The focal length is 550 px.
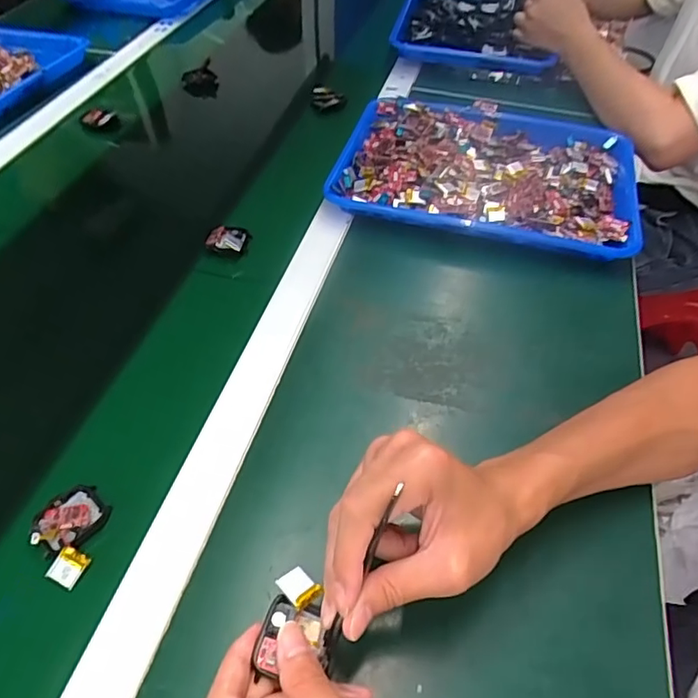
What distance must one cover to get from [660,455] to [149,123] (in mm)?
2139

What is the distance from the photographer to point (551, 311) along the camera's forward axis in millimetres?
519

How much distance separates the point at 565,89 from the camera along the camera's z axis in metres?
0.810

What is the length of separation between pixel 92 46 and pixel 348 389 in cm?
78.0

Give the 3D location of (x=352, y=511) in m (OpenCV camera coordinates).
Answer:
(0.002, 0.079, 0.268)

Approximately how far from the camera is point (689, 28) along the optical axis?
82.6 cm

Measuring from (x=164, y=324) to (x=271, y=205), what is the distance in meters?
0.459

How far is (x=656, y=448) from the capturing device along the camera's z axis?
0.374 meters

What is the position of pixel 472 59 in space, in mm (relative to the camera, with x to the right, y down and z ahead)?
(185, -433, 822)

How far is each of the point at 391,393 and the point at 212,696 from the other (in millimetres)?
254

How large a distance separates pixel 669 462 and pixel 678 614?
15.9cm

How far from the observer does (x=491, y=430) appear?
439mm

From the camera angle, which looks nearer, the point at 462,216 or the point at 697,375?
the point at 697,375

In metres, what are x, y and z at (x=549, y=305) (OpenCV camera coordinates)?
(0.192, -0.042, 0.526)

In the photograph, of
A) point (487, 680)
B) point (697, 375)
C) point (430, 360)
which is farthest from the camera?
point (430, 360)

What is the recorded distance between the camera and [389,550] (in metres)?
0.314

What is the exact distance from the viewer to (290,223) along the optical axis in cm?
99.0

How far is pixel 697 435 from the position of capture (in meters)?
0.382

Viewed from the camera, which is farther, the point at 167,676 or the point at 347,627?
the point at 167,676

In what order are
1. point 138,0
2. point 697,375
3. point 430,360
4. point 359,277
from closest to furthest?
point 697,375 < point 430,360 < point 359,277 < point 138,0

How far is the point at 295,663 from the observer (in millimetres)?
277

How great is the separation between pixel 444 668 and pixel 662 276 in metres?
0.800

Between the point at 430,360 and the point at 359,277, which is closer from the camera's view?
the point at 430,360
